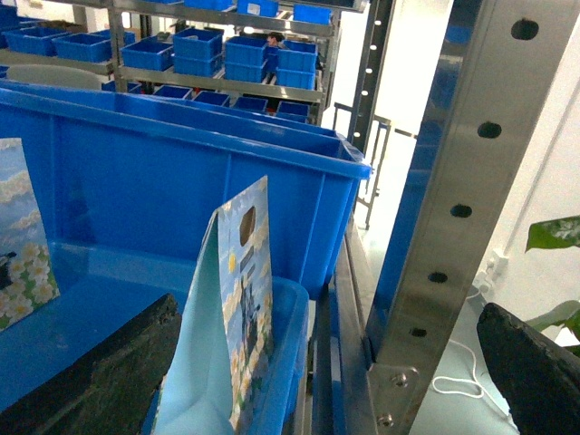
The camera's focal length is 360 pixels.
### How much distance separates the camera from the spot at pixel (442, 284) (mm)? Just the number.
241

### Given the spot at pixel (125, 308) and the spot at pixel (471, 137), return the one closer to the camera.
spot at pixel (471, 137)

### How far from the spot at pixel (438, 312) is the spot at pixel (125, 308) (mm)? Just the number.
289

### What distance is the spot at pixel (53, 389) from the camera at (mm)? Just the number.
65

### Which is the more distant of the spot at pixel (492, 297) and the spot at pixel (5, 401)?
spot at pixel (492, 297)

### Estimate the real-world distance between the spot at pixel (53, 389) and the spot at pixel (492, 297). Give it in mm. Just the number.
1785

